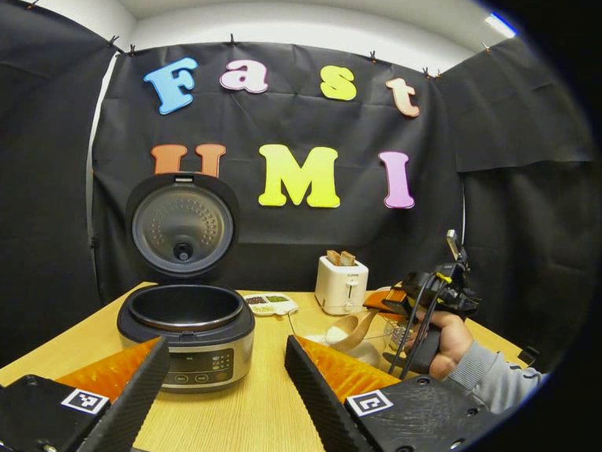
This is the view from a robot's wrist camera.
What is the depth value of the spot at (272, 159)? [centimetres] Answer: Approx. 99.0 centimeters
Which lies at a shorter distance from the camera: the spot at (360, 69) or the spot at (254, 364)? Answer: The spot at (254, 364)
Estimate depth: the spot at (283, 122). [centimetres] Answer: Approx. 99.8 centimeters
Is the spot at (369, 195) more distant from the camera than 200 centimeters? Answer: No
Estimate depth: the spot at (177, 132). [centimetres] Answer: Approx. 90.6 centimeters
